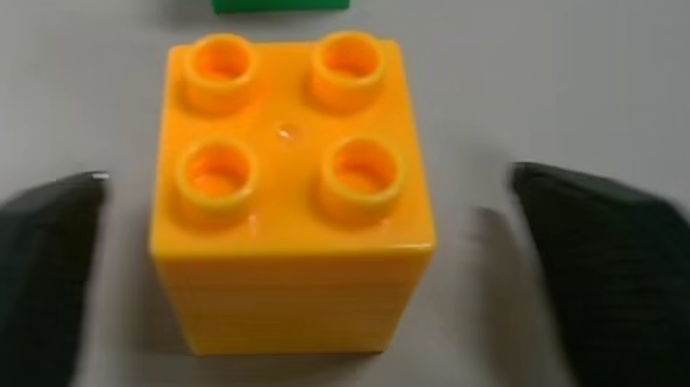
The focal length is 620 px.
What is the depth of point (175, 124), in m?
0.085
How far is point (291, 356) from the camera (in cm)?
9.5
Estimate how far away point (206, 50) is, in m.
0.088
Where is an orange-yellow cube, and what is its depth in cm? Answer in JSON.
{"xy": [291, 191], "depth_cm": 7.8}
